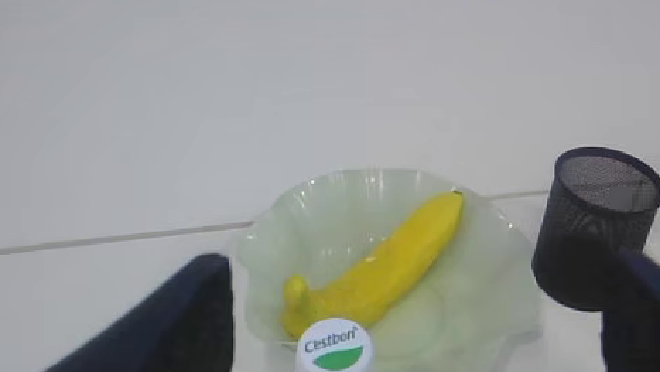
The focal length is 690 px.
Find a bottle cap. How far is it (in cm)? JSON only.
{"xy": [332, 345], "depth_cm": 29.3}
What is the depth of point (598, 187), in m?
0.572
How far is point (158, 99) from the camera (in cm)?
75.1
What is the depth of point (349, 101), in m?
0.782
